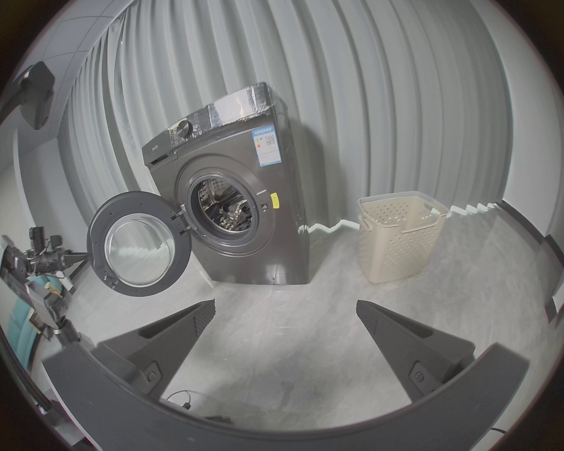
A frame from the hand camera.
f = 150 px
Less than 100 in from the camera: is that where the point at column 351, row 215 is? Yes.
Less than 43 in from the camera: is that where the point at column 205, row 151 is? Yes.
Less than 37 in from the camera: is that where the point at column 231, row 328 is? Yes.
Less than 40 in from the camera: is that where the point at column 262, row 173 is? Yes.
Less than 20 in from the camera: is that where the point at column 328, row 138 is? No.
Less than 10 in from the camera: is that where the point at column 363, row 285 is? No.
